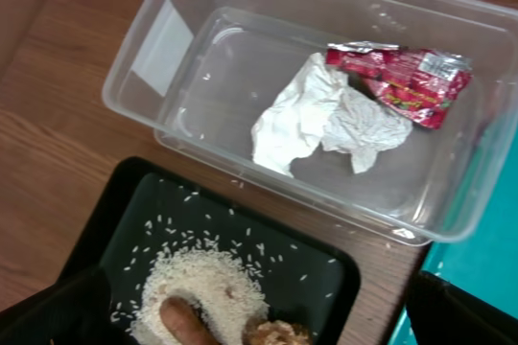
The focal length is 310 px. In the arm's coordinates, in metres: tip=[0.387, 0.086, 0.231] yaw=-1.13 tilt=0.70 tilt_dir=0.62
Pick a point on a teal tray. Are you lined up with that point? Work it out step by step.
Teal tray: pixel (505, 264)
Spot straight below the gripper: (290, 257)
Offset right in the picture ≈ 0.198 m
Offset up in the picture ≈ -0.004 m
Picture right, in the arm's axes = (cos(yaw), sin(yaw)) = (cos(-1.13), sin(-1.13)) = (0.427, -0.904)
Picture up, in the arm's axes = (-sin(yaw), cos(yaw)) = (0.904, 0.427)
Move = offset right · picture right + offset up · picture up = 0.198 · (0.427, -0.904) + (-0.004) · (0.904, 0.427) = (0.081, -0.181) m
Target = tip + move = (0.387, 0.086) + (0.081, -0.181) = (0.468, -0.095) m
Length of the move = √(0.081² + (-0.181)²) = 0.198 m
Lined up (within 0.02 m)? 0.198 ≥ 0.02, so no
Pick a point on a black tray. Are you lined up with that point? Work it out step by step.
Black tray: pixel (147, 192)
Spot straight below the gripper: (290, 257)
Offset right in the picture ≈ -0.165 m
Offset up in the picture ≈ 0.070 m
Picture right, in the arm's axes = (cos(yaw), sin(yaw)) = (cos(-1.13), sin(-1.13)) = (0.427, -0.904)
Picture up, in the arm's axes = (-sin(yaw), cos(yaw)) = (0.904, 0.427)
Move = offset right · picture right + offset up · picture up = -0.165 · (0.427, -0.904) + 0.070 · (0.904, 0.427) = (-0.007, 0.179) m
Target = tip + move = (0.387, 0.086) + (-0.007, 0.179) = (0.380, 0.265) m
Length of the move = √((-0.007)² + 0.179²) = 0.179 m
Lined up (within 0.02 m)? 0.179 ≥ 0.02, so no
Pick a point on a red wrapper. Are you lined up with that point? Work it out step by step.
Red wrapper: pixel (415, 80)
Spot straight below the gripper: (290, 257)
Offset right in the picture ≈ 0.127 m
Offset up in the picture ≈ 0.173 m
Picture right, in the arm's axes = (cos(yaw), sin(yaw)) = (cos(-1.13), sin(-1.13)) = (0.427, -0.904)
Picture up, in the arm's axes = (-sin(yaw), cos(yaw)) = (0.904, 0.427)
Move = offset right · picture right + offset up · picture up = 0.127 · (0.427, -0.904) + 0.173 · (0.904, 0.427) = (0.211, -0.041) m
Target = tip + move = (0.387, 0.086) + (0.211, -0.041) = (0.598, 0.045) m
Length of the move = √(0.211² + (-0.041)²) = 0.215 m
Lined up (within 0.02 m)? 0.215 ≥ 0.02, so no
